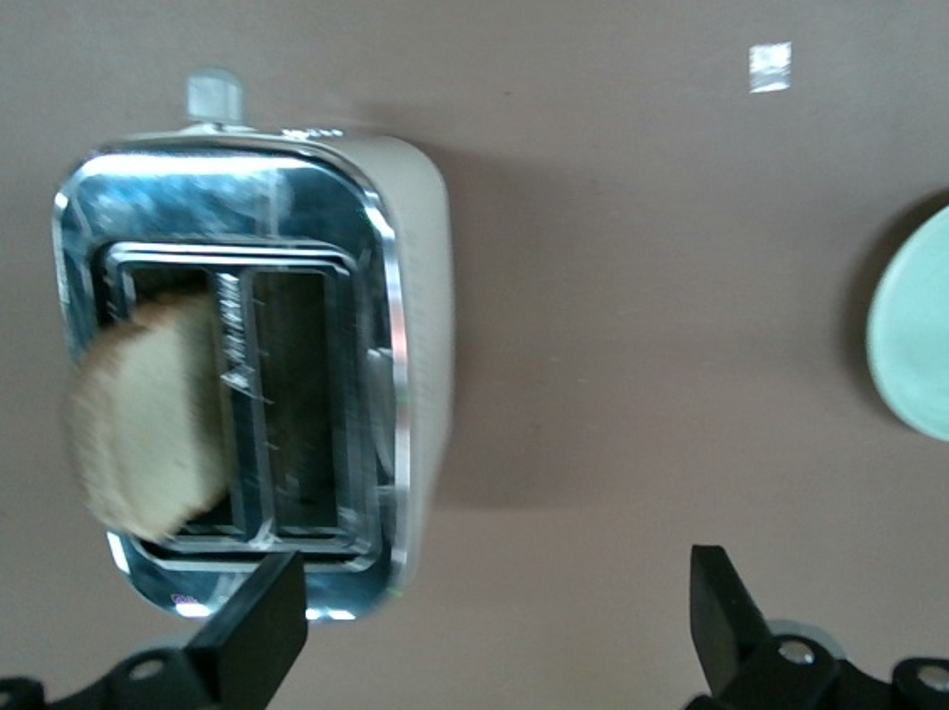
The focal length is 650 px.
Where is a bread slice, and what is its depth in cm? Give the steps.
Position in the image: (148, 432)
Edges: (135, 309), (156, 541)
Apparent size = sqrt((156 - 135)^2 + (541 - 309)^2) = 233 px
Actual size: about 10.3 cm
Distance from the camera = focal length * actual size / apparent size = 650 * 10.3 / 233 = 28.7 cm
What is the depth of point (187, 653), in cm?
11.1
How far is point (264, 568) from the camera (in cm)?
13.7
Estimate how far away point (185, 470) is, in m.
0.299
